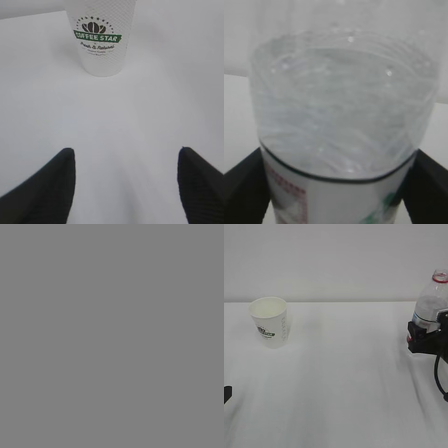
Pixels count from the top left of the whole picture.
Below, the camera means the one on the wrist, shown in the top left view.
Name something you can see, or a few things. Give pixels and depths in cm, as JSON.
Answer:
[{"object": "cup", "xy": [100, 39], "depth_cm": 25.9}]

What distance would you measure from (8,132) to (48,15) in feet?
0.88

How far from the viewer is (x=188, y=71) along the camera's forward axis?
12.23 inches

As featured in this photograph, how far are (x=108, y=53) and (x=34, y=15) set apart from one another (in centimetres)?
22.7

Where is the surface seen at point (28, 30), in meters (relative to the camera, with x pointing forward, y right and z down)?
(0.387, -0.139, -0.136)

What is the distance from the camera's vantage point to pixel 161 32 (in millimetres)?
383

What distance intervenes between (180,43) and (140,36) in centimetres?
6.5

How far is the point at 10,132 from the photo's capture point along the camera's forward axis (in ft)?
0.80

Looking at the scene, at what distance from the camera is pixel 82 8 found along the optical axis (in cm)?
23.0

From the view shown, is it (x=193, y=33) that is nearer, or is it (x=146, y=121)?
(x=146, y=121)

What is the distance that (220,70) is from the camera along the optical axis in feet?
1.02

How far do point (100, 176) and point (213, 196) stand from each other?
14.0cm

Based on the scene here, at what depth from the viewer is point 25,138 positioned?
0.780 feet

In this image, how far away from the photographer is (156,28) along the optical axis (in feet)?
1.29

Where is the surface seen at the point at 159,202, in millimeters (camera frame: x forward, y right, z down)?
(191, 39, 74)

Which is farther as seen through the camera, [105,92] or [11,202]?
[105,92]

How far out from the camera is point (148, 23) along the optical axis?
402 millimetres

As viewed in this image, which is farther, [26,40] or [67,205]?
[26,40]
